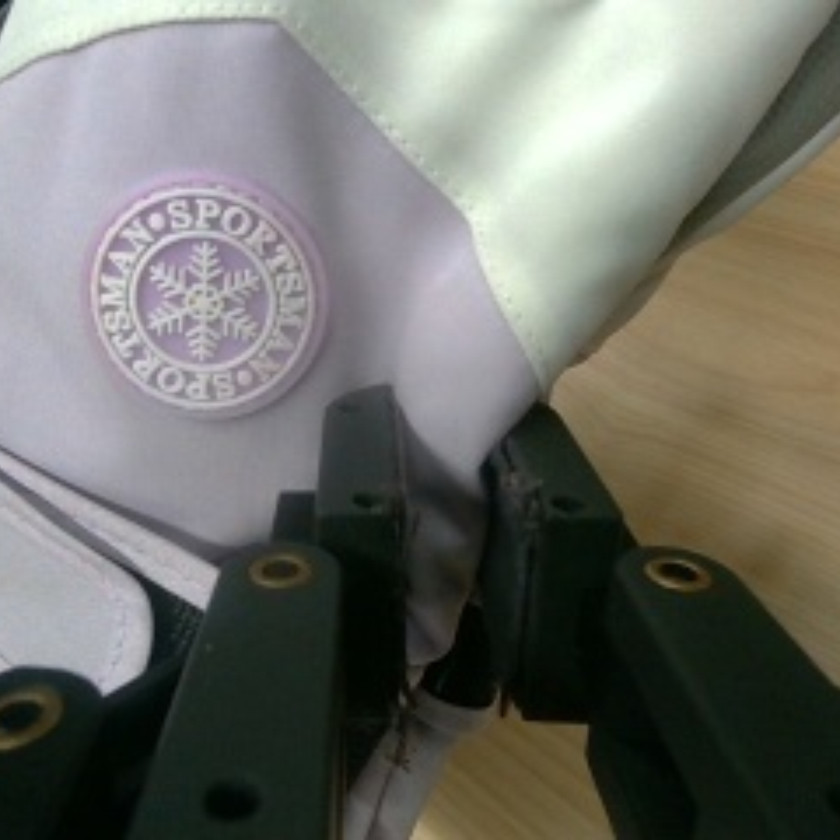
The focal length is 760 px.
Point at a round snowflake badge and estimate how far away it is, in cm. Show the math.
Pixel: (208, 299)
Edge pixels: (120, 215), (281, 376)
Span in the image = √((281 − 120)² + (376 − 215)²) = 228 px
Physical span ≈ 2.8 cm
Distance = focal length × physical span / span in the image = 760 × 2.8 / 228 = 9.3 cm
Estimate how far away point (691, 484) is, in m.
0.235
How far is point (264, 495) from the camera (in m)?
0.105
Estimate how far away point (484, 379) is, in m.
0.093
